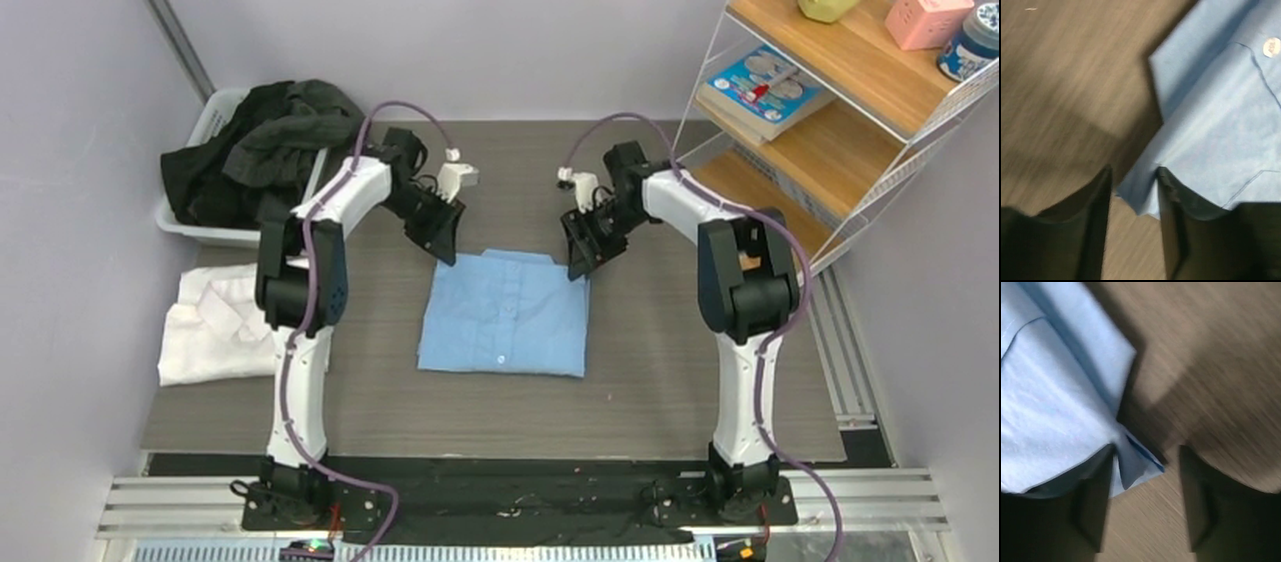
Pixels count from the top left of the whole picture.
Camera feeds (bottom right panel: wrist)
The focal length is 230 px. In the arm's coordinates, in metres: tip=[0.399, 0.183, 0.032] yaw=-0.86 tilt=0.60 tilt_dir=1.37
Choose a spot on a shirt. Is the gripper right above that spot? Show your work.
Shirt: pixel (1044, 387)
Going straight down, the gripper lands at: (1154, 439)
Gap right in the picture ≈ -0.076 m
Gap up in the picture ≈ 0.034 m
Picture right, in the arm's axes = (cos(yaw), sin(yaw)) = (cos(-0.86), sin(-0.86)) = (0.652, -0.758)
Picture up, in the arm's axes = (-sin(yaw), cos(yaw)) = (0.758, 0.652)
Move = gap right × picture right + gap up × picture up = -0.076 × (0.652, -0.758) + 0.034 × (0.758, 0.652) = (-0.024, 0.080) m
Target = tip + move = (0.399, 0.183) + (-0.024, 0.080) = (0.375, 0.263) m
Distance to move = √((-0.024)² + 0.080²) = 0.084 m
Lined up (within 0.02 m)? 0.084 ≥ 0.02, so no
